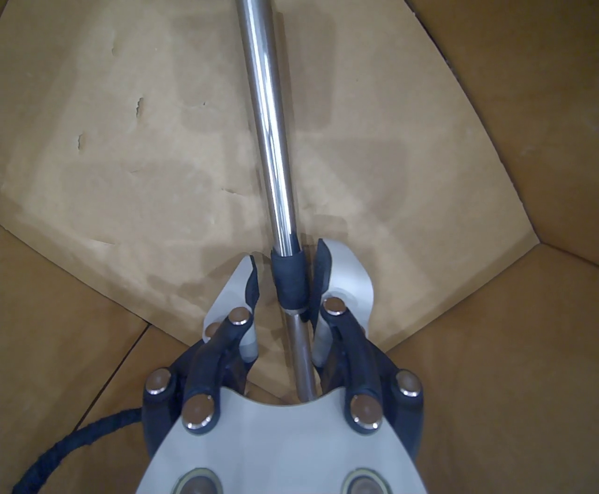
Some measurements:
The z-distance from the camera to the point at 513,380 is 111 millimeters.
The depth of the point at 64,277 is 130 millimeters.
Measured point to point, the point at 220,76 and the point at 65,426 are 168 millimeters apart.
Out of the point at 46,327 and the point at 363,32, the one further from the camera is the point at 46,327.
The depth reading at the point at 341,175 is 110 millimeters.
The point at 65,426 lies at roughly 93 millimeters from the camera.
